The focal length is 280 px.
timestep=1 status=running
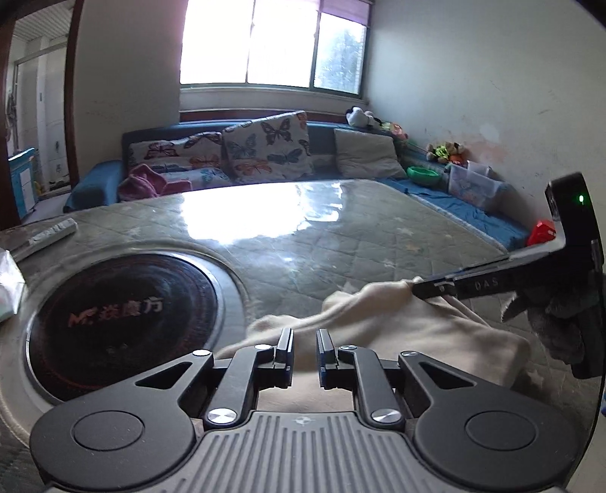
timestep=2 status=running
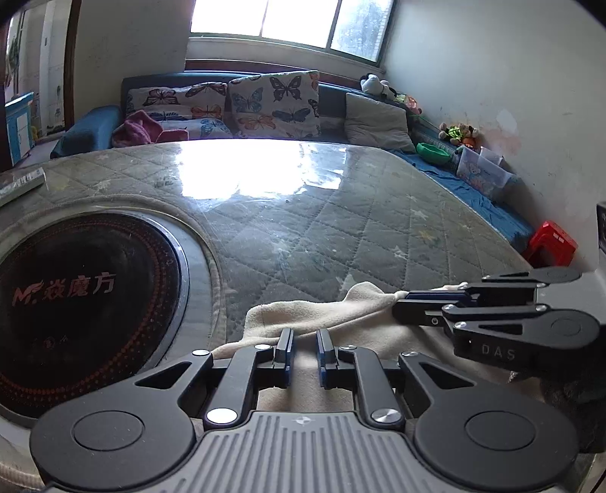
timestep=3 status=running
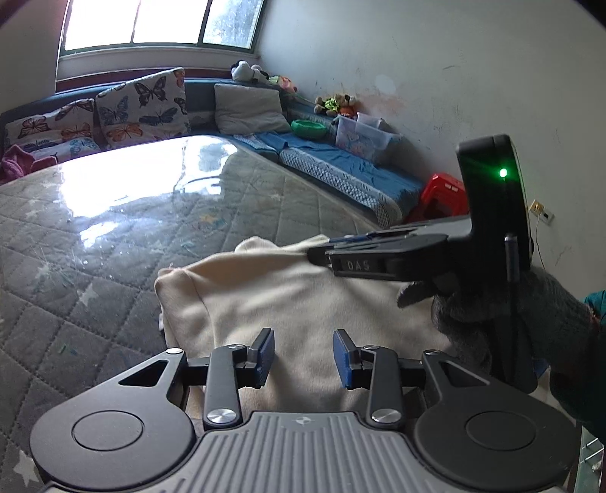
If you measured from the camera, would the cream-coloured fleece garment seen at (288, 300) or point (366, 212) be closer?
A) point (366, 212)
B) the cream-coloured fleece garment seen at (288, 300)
B
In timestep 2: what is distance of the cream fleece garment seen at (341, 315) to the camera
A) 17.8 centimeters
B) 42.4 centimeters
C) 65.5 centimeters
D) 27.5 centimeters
A
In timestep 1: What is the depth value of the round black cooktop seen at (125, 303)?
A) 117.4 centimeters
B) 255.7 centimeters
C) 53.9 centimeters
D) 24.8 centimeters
D
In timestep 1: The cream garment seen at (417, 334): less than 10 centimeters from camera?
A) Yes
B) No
B
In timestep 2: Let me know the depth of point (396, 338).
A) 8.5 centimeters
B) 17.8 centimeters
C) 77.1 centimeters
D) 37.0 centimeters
B
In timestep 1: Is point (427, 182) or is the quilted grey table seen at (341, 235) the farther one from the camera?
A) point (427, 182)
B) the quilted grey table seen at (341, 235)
A
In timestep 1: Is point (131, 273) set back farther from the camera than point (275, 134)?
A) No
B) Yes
A
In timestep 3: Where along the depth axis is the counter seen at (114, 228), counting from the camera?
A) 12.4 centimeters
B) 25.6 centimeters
B
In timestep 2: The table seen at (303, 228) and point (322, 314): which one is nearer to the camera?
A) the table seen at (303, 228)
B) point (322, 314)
B
